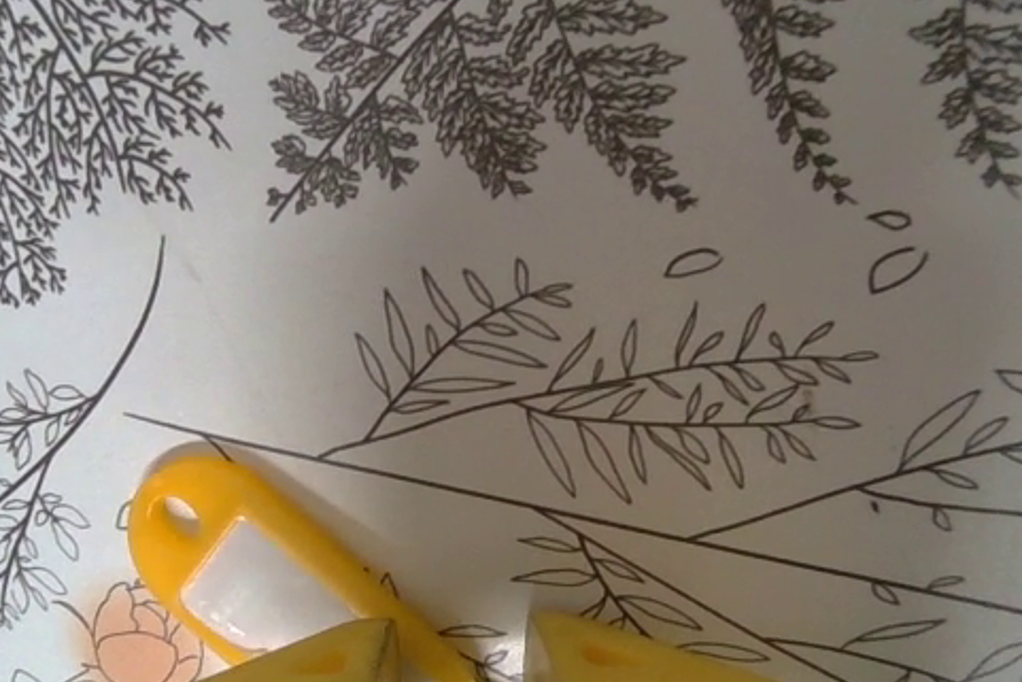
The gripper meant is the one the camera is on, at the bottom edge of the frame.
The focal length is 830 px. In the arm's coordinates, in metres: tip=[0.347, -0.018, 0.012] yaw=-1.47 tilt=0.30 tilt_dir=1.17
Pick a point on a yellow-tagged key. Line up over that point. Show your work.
Yellow-tagged key: pixel (304, 587)
Going straight down, the gripper lands at: (466, 649)
Offset right in the image ≈ -0.019 m
Offset up in the image ≈ 0.006 m
Image right, in the arm's axes = (cos(yaw), sin(yaw)) = (cos(-1.47), sin(-1.47)) = (0.101, -0.995)
Image up, in the arm's axes = (-sin(yaw), cos(yaw)) = (0.995, 0.101)
Move = offset right × image right + offset up × image up = -0.019 × (0.101, -0.995) + 0.006 × (0.995, 0.101) = (0.004, 0.020) m
New position = tip + move = (0.347, -0.018) + (0.004, 0.020) = (0.351, 0.002) m
Distance to move = √(0.004² + 0.020²) = 0.02040 m
Lined up already (within 0.02 m)? 0.02040 ≥ 0.02, so no
